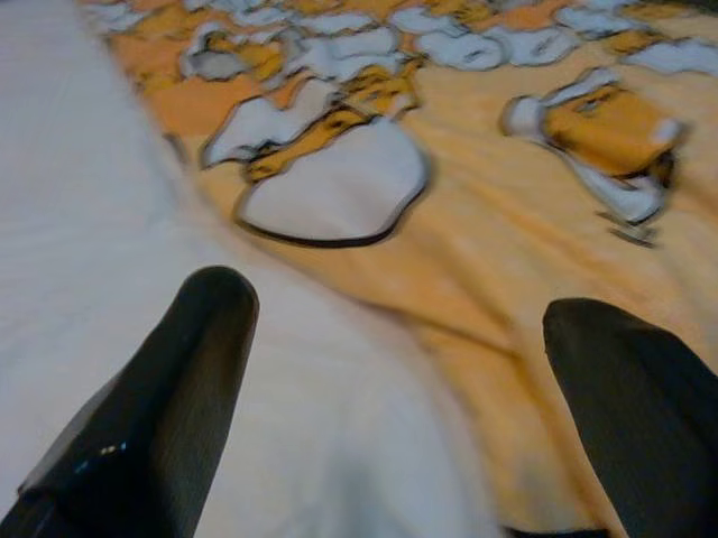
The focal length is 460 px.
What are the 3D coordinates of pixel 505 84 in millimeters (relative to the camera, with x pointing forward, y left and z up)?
(473, -149, 193)

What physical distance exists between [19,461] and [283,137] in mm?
271

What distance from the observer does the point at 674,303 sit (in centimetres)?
25.6

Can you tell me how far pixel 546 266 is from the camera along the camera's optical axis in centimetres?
26.9

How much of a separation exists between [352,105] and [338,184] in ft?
0.43

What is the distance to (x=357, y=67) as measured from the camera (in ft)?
1.71

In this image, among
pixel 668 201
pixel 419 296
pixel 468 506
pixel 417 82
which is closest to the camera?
pixel 468 506

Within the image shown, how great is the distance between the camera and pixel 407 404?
0.22 metres

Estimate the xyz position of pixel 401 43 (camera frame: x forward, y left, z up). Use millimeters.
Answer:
(586, -50, 293)

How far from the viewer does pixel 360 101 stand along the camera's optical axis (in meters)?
0.45

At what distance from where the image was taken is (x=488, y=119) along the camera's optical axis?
0.41 metres

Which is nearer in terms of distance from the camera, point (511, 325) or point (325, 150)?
point (511, 325)

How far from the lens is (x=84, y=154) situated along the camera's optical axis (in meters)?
0.42

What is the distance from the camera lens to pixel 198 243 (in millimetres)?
323

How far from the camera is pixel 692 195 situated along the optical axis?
317mm

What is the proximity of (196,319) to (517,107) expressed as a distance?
0.42 meters

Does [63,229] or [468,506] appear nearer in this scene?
[468,506]

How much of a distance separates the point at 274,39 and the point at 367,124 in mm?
314

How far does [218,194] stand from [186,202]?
37 millimetres

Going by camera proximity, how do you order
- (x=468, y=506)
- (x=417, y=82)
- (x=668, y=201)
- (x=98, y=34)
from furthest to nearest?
(x=98, y=34) → (x=417, y=82) → (x=668, y=201) → (x=468, y=506)

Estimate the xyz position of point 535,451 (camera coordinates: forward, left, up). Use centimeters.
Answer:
(20.6, -7.8, -8.2)

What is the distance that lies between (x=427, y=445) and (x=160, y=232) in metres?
0.24

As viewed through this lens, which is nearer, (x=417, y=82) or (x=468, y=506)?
(x=468, y=506)
